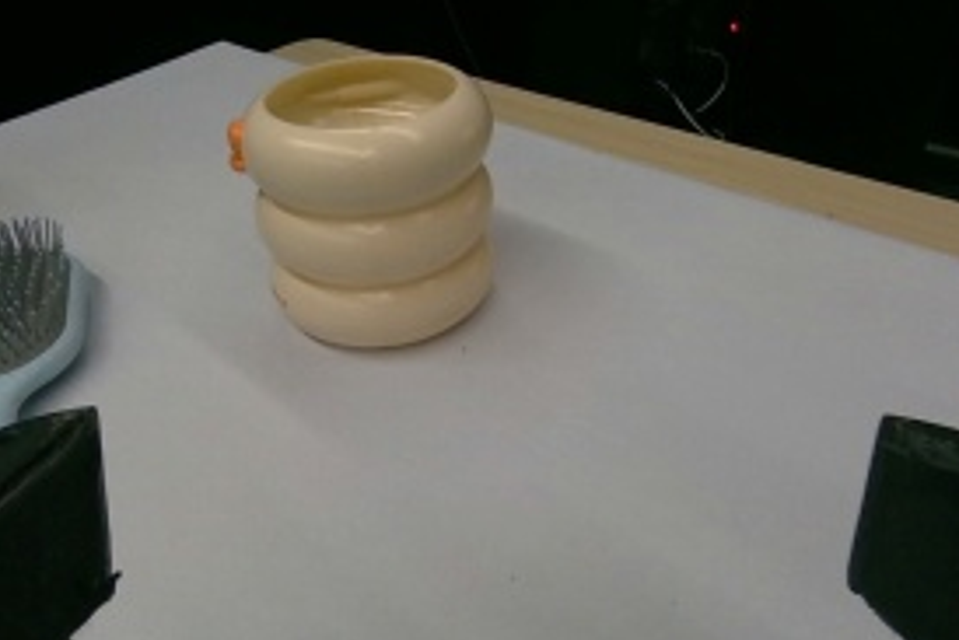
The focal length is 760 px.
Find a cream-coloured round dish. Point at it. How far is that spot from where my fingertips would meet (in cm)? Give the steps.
Where the fingertips would meet: pixel (461, 418), depth ≈ 11.2 cm
Cream-coloured round dish: pixel (379, 316), depth ≈ 31.6 cm
Ahead = object depth - fingertip depth = 31.6 - 11.2 = 20.4 cm
Right of the fingertips ≈ -1.8 cm
Down from the fingertips ≈ -3.0 cm
Straight-line distance = √(ahead² + right² + down²) = √(20.4² + (-1.8)² + (-3.0)²) = 20.7 cm
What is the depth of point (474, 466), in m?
0.280
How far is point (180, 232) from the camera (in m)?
0.431
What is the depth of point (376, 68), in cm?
34.0
